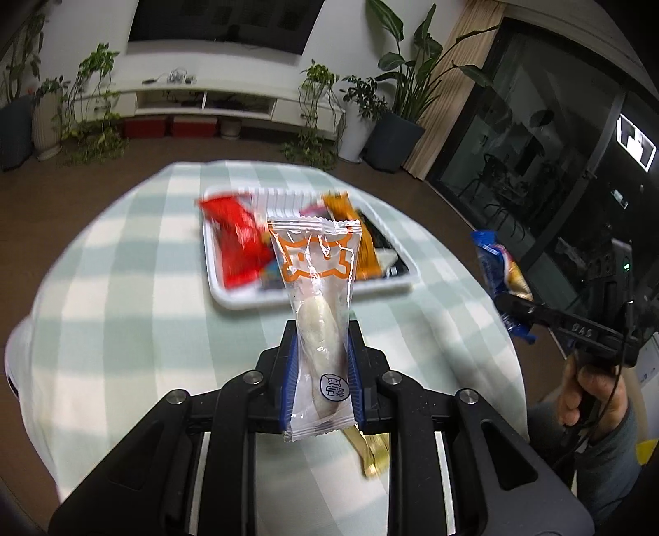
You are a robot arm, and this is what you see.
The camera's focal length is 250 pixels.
The camera sees the spot at (x=374, y=200) at a depth of 59.9 cm.
The camera sees the spot at (x=184, y=92) at a depth of 149.4 cm.
From the viewpoint of this photo, the spot at (x=291, y=173) is 55.3 cm away.
The spot at (x=153, y=231) sits 29.7 cm from the camera.
In camera coordinates, the spot at (x=138, y=178) has a depth of 112.0 cm.
The camera sees the spot at (x=171, y=242) at a depth of 29.5 cm.
Relative to the camera, the spot at (x=271, y=78) sits at a depth of 167.0 cm.
From the spot at (x=138, y=178) to the spot at (x=374, y=200) it is 134.0 cm.
